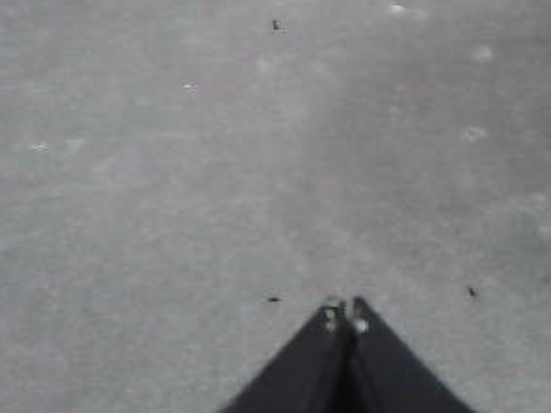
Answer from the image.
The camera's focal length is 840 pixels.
pixel 544,8 camera range: 49.5 cm
distance pixel 252,64 to pixel 175,106: 5.7 cm
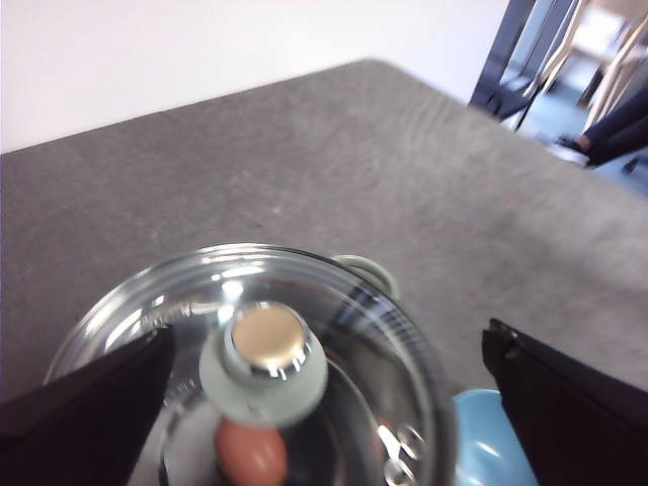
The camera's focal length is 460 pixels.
the lid near 305,294 camera range: 36.6 cm
distance the lid near 305,294 to pixel 573,421: 28.1 cm
